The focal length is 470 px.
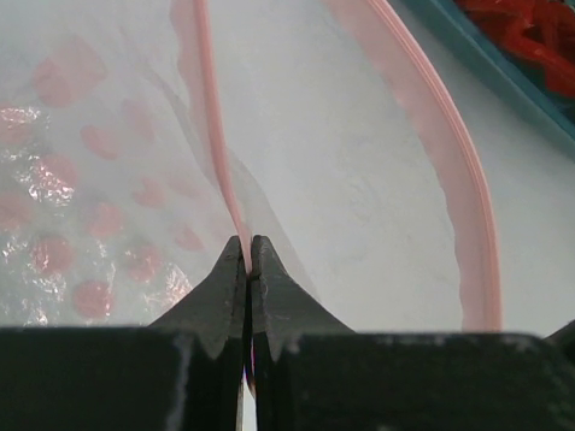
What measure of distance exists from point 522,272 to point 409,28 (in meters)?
0.230

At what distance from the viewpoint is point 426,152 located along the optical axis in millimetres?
378

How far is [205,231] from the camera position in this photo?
1.085 ft

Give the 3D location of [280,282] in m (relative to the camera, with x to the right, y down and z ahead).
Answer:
(-0.002, 0.015, 0.107)

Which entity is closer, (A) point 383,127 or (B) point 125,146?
(B) point 125,146

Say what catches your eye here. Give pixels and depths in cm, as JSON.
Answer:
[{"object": "pink zipper", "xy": [209, 116], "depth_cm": 32.7}]

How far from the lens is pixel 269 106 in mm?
341

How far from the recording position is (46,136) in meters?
0.290

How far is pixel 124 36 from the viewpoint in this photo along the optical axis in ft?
0.977

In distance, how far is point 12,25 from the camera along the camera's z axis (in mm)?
273

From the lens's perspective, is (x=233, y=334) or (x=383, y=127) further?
(x=383, y=127)

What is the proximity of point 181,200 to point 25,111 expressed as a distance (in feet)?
0.375

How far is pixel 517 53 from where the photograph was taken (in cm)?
32.7

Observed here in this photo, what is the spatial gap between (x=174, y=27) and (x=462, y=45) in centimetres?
20.0

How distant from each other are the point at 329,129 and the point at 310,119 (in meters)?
0.017

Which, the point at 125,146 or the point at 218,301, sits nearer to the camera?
the point at 218,301

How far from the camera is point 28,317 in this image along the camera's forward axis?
0.980 ft

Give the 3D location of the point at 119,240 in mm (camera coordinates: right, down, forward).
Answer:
(-114, 17, 313)
